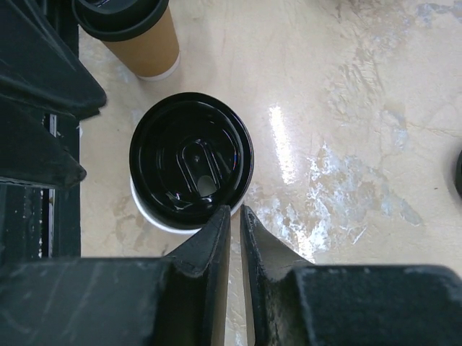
In the camera view, is neither 'the gripper is right of the cup' nor 'the cup is left of the gripper' false? yes
If the image is read out row by row starting from the top, is the cup reached after the black lid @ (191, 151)? no
